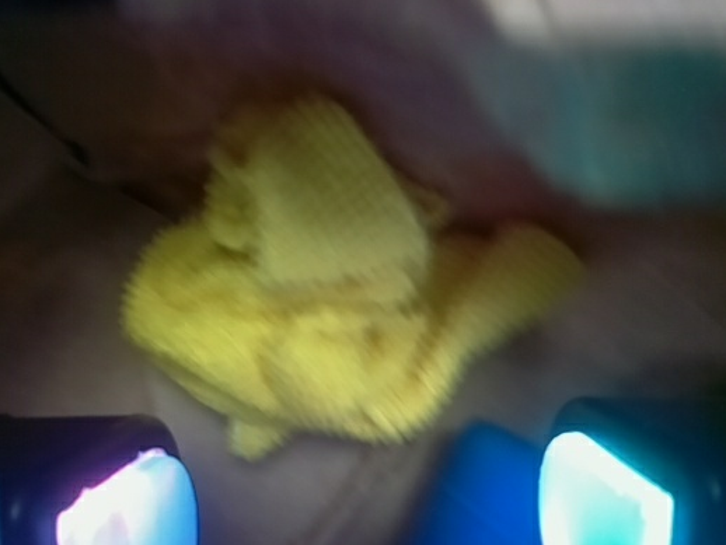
Ranking the point at (306, 268) and the point at (632, 286) by depth, the farther comes out as the point at (632, 286).
Looking through the camera, the point at (316, 69) is about 2.6 inches away.
The estimated distance from the point at (70, 115) to the point at (316, 69) is 1.8 inches.
The point at (248, 425) lies at roughly 3.3 inches from the camera.
The z-distance from the camera to the point at (289, 286) is 2.8 inches.
Relative to the camera, the point at (302, 296) sits at a depth of 2.8 inches.
Looking through the camera, the point at (70, 115) is about 3.1 inches away.
